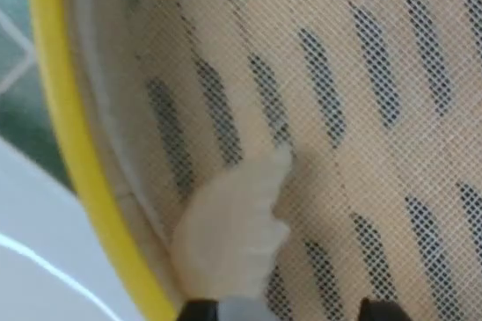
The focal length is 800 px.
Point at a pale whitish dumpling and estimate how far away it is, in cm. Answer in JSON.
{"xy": [230, 235], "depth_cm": 18.4}
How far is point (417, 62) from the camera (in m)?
0.194
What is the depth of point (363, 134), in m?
0.195
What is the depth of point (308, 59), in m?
0.194
